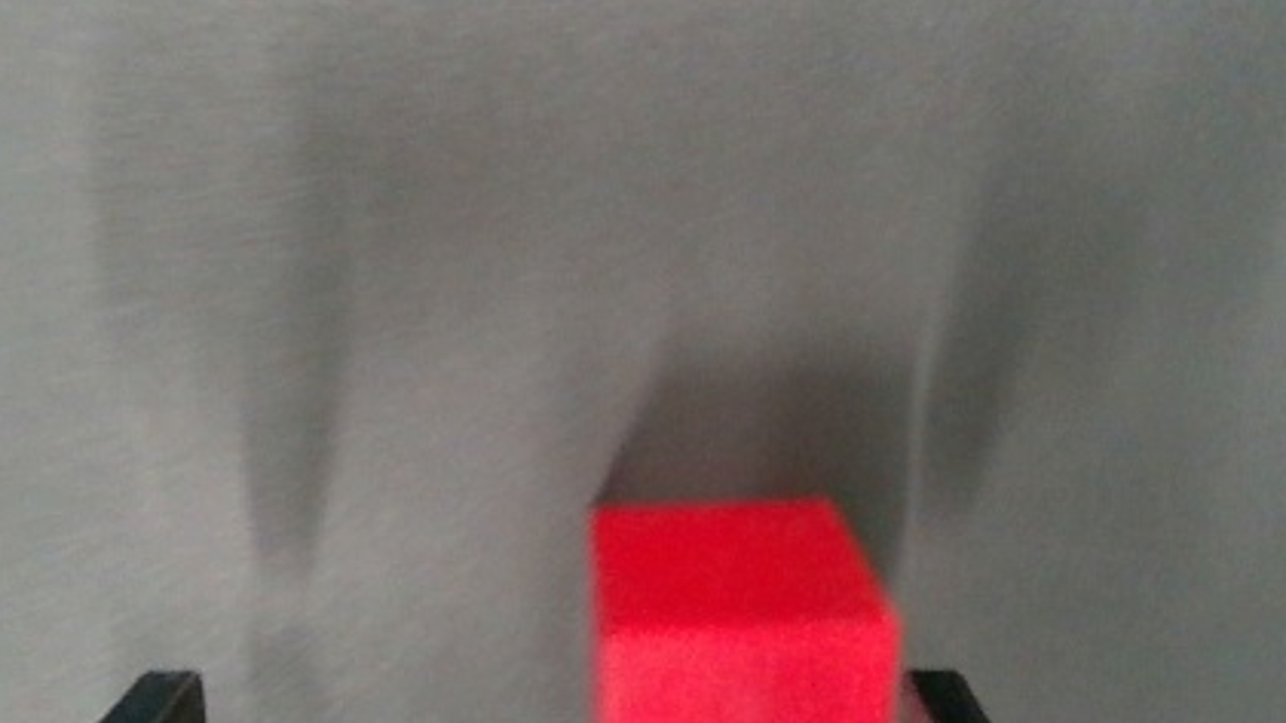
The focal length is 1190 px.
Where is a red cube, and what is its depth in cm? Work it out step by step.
Position in the image: (739, 690)
Edge pixels: (594, 697), (897, 690)
Size in pixels = √((897 − 594)² + (697 − 690)²) = 303 px
Real size ≈ 3.3 cm
Depth = focal length × real size / size in pixels = 1190 × 3.3 / 303 = 13.0 cm
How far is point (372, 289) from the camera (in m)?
0.15
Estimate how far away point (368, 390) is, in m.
0.15
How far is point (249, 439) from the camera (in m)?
0.15
